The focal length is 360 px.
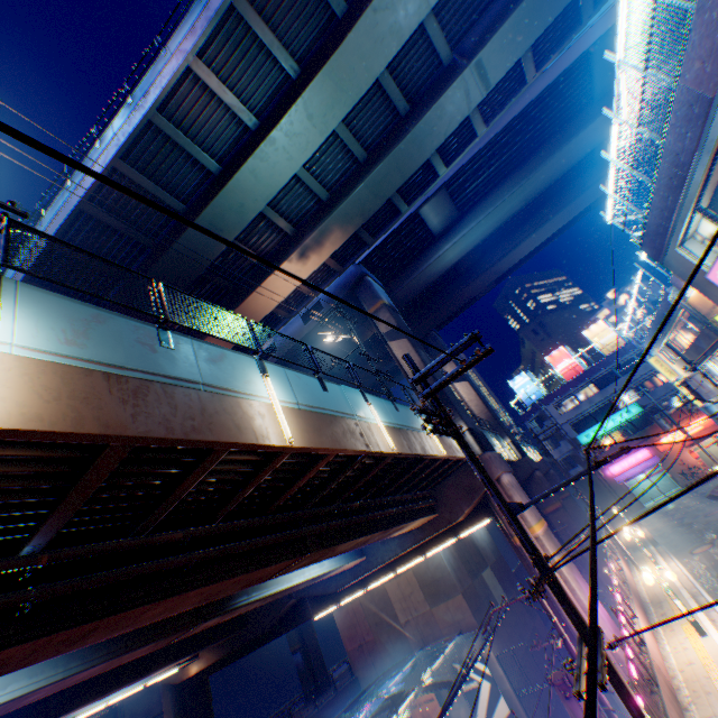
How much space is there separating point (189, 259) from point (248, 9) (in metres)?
10.5

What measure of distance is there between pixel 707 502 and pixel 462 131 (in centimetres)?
3475

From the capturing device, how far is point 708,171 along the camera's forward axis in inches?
422

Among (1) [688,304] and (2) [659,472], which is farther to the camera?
(2) [659,472]

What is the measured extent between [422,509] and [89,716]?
3888cm

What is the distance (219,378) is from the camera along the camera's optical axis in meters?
7.44

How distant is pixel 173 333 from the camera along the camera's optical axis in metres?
7.23

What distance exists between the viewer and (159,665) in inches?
794

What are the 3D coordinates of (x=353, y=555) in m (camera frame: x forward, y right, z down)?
(21.06, -0.30, 11.55)

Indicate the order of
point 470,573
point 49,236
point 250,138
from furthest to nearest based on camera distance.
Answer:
point 470,573, point 250,138, point 49,236

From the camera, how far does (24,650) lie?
5.85m

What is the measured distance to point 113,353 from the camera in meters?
5.80

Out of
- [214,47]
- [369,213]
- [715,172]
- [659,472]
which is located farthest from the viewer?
[659,472]

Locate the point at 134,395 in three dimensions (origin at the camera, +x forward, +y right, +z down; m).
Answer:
(5.64, -3.53, 0.57)

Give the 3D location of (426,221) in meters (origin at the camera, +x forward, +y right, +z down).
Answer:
(27.56, 5.21, -10.55)

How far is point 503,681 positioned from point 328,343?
2742 cm

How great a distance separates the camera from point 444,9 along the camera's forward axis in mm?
16219

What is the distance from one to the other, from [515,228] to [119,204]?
30.9 metres

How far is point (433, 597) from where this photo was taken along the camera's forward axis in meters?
28.8

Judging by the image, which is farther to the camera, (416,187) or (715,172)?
(416,187)

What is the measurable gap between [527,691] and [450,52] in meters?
38.8

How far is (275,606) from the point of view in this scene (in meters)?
24.4

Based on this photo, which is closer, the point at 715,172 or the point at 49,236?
the point at 49,236
